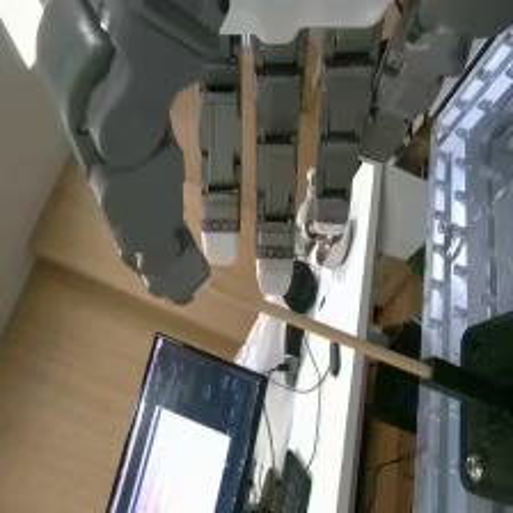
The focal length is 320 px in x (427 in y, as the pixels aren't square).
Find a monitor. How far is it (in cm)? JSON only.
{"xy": [188, 447], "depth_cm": 80.7}
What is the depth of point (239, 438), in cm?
80.4
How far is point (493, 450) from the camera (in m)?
0.159
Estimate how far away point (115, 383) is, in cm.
234.9
